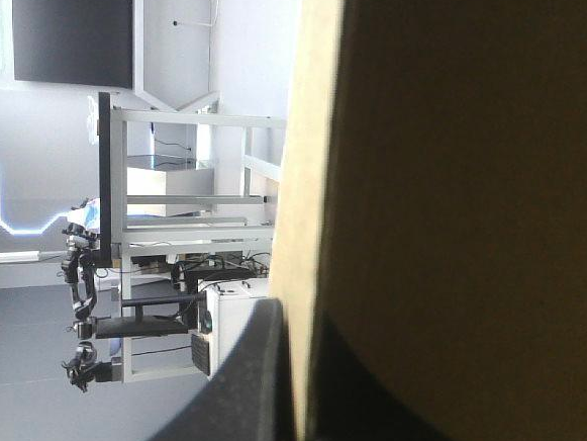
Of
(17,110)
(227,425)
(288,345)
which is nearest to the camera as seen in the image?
(227,425)

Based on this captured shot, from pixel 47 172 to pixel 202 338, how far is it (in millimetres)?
3251

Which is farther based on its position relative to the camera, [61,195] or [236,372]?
[61,195]

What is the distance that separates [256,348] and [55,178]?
544.3 cm

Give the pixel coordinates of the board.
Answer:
(451,187)

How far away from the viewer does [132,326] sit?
244.8 cm

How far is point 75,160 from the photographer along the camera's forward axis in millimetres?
5007

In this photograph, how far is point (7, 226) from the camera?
4.881 metres

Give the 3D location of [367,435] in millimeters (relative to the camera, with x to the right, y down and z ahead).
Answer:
(10, 28, 66)

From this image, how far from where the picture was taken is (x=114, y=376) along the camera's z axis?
313.8cm

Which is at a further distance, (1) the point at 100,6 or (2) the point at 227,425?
(1) the point at 100,6

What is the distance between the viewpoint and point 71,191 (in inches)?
197.06

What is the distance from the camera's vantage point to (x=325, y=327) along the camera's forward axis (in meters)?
0.094

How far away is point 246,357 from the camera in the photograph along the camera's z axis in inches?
3.53

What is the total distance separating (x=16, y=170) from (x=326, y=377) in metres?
5.546

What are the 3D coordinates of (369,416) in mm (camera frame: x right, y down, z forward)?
(11, 27, 71)

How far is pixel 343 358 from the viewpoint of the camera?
8.9 cm

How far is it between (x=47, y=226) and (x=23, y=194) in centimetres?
38.1
